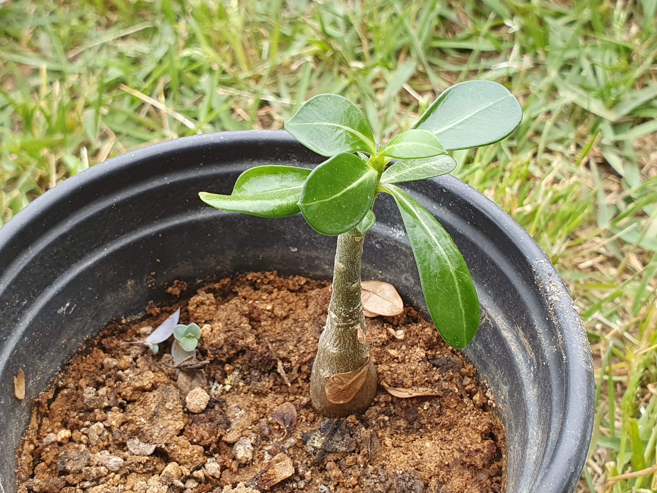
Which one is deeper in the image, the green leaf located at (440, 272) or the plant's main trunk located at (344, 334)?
The plant's main trunk
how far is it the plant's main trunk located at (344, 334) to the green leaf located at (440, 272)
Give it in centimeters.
Roughly 5 cm
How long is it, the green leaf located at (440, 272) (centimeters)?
Roughly 4 cm
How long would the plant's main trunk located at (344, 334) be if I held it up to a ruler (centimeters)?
Roughly 6 cm
